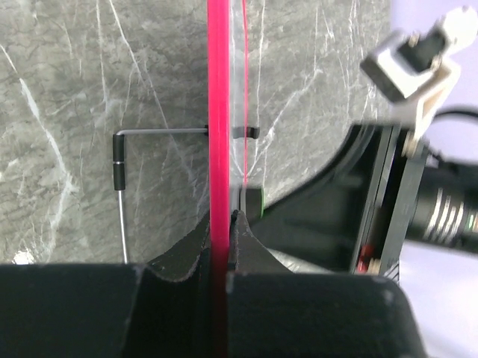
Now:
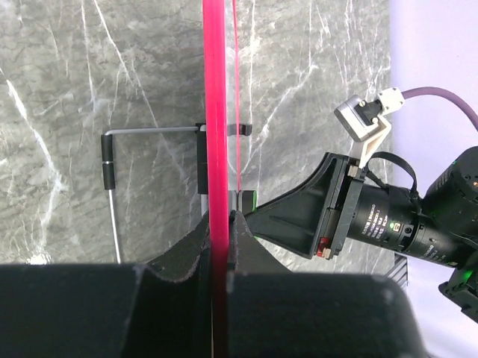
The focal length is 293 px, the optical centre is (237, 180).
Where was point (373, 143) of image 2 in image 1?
moved
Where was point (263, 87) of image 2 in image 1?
[270, 90]
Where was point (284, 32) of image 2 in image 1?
[292, 36]
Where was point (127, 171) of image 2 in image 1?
[137, 172]
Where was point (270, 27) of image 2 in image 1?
[279, 31]
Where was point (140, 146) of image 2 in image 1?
[151, 148]
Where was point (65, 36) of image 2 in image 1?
[79, 35]
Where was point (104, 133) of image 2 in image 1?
[115, 133]
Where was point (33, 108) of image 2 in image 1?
[45, 108]
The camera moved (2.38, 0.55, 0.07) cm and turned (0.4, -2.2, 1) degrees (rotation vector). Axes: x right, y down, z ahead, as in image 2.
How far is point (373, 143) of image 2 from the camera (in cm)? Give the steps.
Match in image 1: it moved, so can't triangulate
Estimated depth ≈ 26.7 cm
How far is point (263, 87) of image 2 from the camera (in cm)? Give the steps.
Match in image 1: (270, 90)
Lens distortion: small
Corrected for the turn = (270, 90) rotated by (-0.4, 2.2, -1) degrees = (280, 91)
Parallax in x = 280 - 263 = 17 px
Pixels from centre = 280 - 237 = 43 px
Depth = (focal length · move right - pixels from centre · move ahead) / parallax = (293 · 2.38 - 43 · 0.07) / 17 = (697.34 - 3.01) / 17 = 694.33 / 17 = 40.8 cm
